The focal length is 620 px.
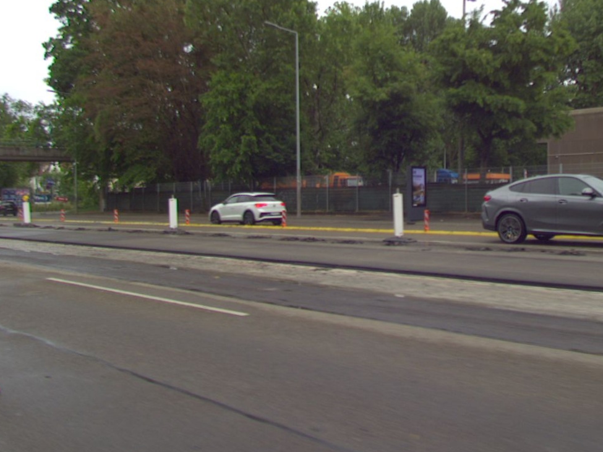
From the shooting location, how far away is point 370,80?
33436 millimetres

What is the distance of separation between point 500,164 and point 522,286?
2218cm

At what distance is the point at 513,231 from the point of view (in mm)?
14632

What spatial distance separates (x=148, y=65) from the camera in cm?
4523

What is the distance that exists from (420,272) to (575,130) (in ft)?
65.8

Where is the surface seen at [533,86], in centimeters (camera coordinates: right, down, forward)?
(1052, -613, 2672)

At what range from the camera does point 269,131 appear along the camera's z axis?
40955 mm

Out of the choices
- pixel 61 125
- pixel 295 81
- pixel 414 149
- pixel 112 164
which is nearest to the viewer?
pixel 414 149

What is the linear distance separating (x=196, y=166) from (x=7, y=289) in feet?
146

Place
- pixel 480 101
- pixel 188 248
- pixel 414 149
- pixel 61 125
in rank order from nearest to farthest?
pixel 188 248, pixel 480 101, pixel 414 149, pixel 61 125

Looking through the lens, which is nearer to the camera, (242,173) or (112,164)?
(242,173)

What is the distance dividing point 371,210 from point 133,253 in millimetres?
19471

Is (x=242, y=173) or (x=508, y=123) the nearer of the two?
(x=508, y=123)

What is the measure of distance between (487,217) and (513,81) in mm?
14788

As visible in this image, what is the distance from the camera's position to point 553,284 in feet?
28.7

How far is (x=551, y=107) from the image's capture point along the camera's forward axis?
1126 inches

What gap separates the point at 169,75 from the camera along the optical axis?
144 ft

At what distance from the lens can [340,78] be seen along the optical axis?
40.7 meters

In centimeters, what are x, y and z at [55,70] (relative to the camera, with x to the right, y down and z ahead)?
(-2353, -1472, 6226)

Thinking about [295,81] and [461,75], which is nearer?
[461,75]

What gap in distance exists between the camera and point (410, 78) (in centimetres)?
3382

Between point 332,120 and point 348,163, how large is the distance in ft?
80.9

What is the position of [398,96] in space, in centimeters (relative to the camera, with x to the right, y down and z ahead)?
(502, -647, 3120)
